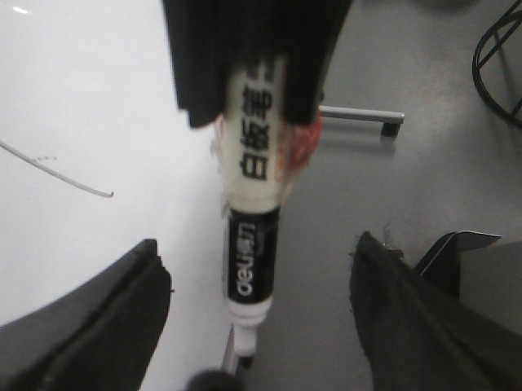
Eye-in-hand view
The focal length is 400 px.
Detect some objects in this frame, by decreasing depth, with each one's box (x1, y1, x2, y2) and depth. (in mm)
metal rod: [319, 106, 405, 124]; 1376 mm
black plastic part: [381, 123, 400, 140]; 1300 mm
metal rod: [0, 141, 114, 198]; 293 mm
black plastic part: [228, 208, 280, 304]; 102 mm
black plastic part: [0, 239, 170, 391]; 80 mm
black plastic part: [162, 0, 352, 127]; 75 mm

